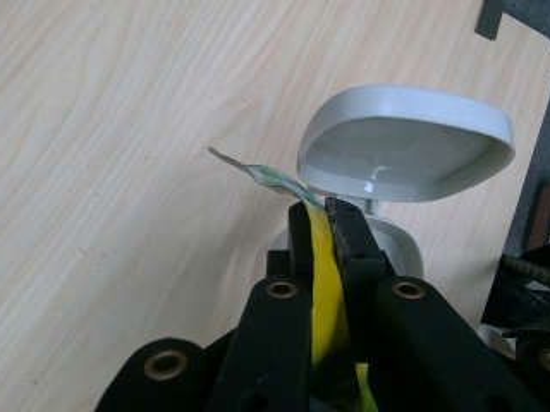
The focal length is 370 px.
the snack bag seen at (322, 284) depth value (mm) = 83
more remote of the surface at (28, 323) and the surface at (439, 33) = surface at (439, 33)
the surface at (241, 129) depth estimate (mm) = 294
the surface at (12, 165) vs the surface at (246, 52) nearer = surface at (12, 165)
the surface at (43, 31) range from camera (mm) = 289
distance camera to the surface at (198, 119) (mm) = 291
